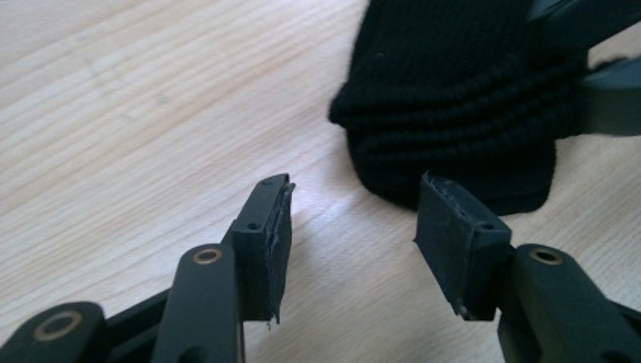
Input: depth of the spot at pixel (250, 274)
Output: 7.2 cm
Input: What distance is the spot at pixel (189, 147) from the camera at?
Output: 13.4 cm
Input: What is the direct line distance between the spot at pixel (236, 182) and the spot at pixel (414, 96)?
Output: 7.3 cm
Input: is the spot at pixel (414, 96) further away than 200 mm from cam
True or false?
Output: false
